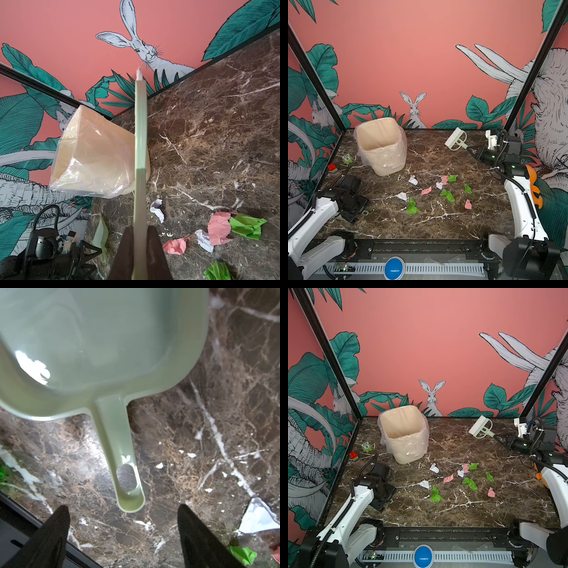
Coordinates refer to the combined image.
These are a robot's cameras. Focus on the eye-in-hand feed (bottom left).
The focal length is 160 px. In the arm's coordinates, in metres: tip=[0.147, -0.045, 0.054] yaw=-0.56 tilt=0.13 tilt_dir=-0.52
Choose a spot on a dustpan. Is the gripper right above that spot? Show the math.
Dustpan: at (72, 343)
Spot straight below the gripper: (112, 458)
Gap right in the picture ≈ -0.023 m
Gap up in the picture ≈ 0.086 m
Picture right, in the arm's axes = (cos(yaw), sin(yaw)) = (cos(-0.56), sin(-0.56)) = (0.847, -0.531)
Picture up, in the arm's axes = (-sin(yaw), cos(yaw)) = (0.531, 0.847)
Move = gap right × picture right + gap up × picture up = -0.023 × (0.847, -0.531) + 0.086 × (0.531, 0.847) = (0.026, 0.085) m
Target = tip + move = (0.147, -0.045) + (0.026, 0.085) = (0.173, 0.040) m
Length of the move = √(0.026² + 0.085²) = 0.089 m
Lined up (within 0.02 m)? 0.089 ≥ 0.02, so no
